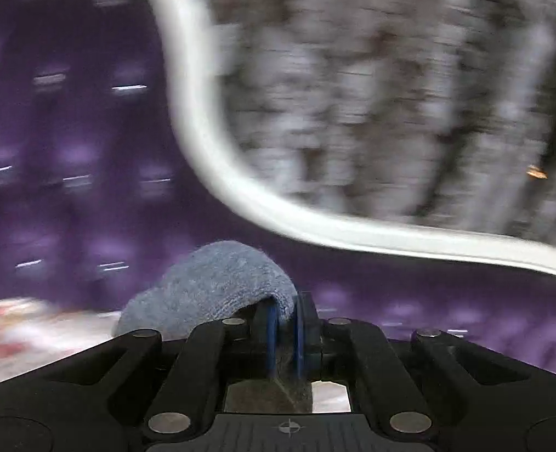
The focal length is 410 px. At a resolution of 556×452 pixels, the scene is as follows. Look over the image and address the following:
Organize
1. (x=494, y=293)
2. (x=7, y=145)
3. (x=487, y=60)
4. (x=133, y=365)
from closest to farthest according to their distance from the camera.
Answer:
(x=133, y=365) → (x=7, y=145) → (x=487, y=60) → (x=494, y=293)

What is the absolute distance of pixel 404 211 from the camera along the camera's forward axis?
54.1 cm

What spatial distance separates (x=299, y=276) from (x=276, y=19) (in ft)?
1.085

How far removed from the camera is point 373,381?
0.074m

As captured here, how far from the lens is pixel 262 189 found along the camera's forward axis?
1.748 feet

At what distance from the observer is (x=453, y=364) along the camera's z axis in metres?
0.078

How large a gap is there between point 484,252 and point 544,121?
203 millimetres

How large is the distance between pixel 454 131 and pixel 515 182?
12.1cm

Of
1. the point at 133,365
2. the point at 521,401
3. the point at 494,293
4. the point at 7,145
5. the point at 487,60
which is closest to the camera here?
the point at 521,401

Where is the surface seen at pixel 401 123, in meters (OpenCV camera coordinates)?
(0.159, -0.132, 0.499)

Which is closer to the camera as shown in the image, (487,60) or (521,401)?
(521,401)

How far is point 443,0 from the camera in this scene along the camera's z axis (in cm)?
42.6

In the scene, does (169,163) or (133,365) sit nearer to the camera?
(133,365)

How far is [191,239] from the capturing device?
19.97 inches

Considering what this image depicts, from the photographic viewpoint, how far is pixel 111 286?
1.612ft

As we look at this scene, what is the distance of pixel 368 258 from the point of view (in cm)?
52.4

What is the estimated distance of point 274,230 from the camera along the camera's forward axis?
0.525m

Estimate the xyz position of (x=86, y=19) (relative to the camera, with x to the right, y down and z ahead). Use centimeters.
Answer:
(-23.4, -24.6, 41.0)

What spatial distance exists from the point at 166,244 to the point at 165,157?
10.9cm

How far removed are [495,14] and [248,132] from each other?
37.0 cm

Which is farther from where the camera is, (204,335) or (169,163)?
(169,163)

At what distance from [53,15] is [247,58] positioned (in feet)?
0.843

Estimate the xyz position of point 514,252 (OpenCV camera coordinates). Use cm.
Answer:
(34.3, 4.2, 52.4)
